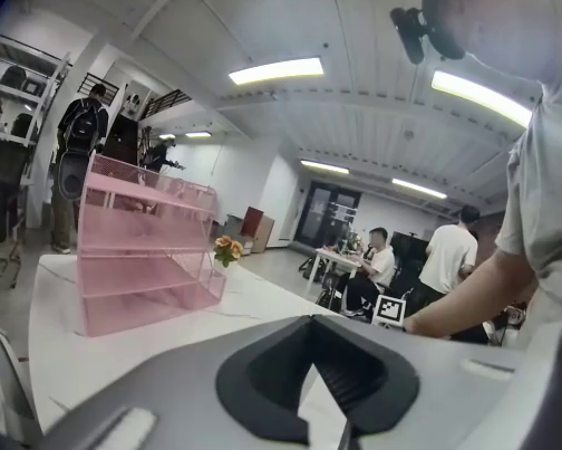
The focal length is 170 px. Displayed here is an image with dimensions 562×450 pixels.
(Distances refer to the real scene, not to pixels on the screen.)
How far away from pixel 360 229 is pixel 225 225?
11.828ft

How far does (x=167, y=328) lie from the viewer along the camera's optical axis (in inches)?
10.71

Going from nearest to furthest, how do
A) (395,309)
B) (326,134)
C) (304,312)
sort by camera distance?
(395,309) → (304,312) → (326,134)

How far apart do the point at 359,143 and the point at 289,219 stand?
2875mm

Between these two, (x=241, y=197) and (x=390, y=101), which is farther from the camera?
(x=241, y=197)

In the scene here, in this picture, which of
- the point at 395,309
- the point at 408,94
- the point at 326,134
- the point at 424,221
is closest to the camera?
the point at 395,309

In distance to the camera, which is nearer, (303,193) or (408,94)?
(408,94)

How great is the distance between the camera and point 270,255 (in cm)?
439.9

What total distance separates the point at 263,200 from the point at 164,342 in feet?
12.734

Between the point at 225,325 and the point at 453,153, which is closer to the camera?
the point at 225,325

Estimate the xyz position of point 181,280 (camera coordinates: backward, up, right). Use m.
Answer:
(-0.308, -0.108, -0.202)

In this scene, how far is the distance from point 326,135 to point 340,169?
2.708ft

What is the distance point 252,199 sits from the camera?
4.005 metres

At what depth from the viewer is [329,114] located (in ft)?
8.199

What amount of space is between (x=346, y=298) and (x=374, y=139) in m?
2.775

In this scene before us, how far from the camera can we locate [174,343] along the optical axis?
9.59 inches

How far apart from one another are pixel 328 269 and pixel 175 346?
3293 millimetres

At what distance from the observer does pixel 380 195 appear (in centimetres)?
430.1

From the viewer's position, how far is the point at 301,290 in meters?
2.698

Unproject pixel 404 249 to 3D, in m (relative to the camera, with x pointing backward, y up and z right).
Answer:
(-3.911, -0.662, 3.433)

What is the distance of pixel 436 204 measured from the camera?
3.560 metres

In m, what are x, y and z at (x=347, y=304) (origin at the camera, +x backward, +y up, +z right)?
(-1.859, -0.998, 0.815)

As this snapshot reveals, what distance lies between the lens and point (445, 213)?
3428 millimetres
